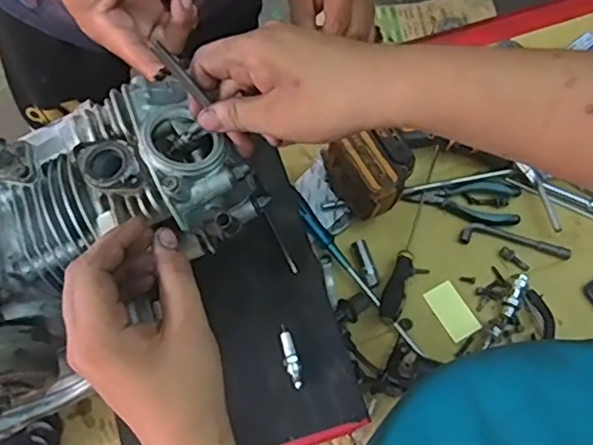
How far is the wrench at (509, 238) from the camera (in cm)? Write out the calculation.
Edge pixels: (459, 233), (571, 251)
Actual size across the view ≈ 15.2 cm
Size in the image = sqrt((571 - 459)^2 + (251 - 233)^2) = 113 px
Focal length ≈ 600 px
Distance = focal length * actual size / size in the image = 600 * 15.2 / 113 = 80.7 cm
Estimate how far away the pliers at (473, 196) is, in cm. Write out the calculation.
Edge pixels: (402, 196), (517, 196)
Actual size across the view ≈ 15.8 cm
Size in the image = 517 - 402 = 115 px
Distance = focal length * actual size / size in the image = 600 * 15.8 / 115 = 82.4 cm
